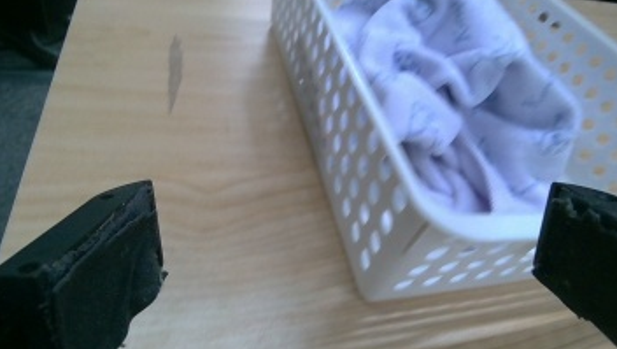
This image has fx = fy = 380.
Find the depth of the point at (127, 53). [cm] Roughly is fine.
It's 27 cm away.

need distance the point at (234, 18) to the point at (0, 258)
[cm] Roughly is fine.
Best guess: 25 cm.

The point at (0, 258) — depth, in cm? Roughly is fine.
16 cm from the camera.

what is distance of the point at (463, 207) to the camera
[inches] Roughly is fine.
That's 9 in.

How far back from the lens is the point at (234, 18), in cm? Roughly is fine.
I'd say 34 cm.

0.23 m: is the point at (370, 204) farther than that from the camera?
No

